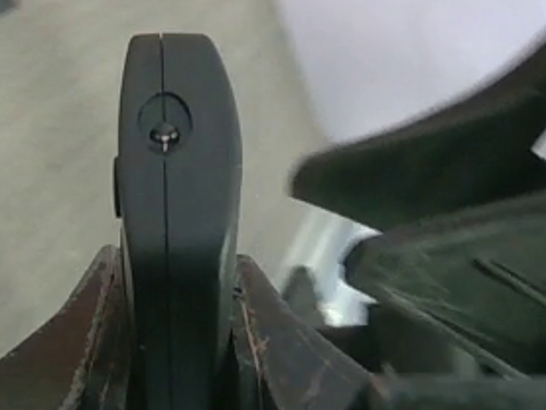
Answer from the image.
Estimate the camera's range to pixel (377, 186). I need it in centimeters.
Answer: 26.6cm
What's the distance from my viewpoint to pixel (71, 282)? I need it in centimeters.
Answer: 36.3cm
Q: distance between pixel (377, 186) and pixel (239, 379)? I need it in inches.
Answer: 7.3in
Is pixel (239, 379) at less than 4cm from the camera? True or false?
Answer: false
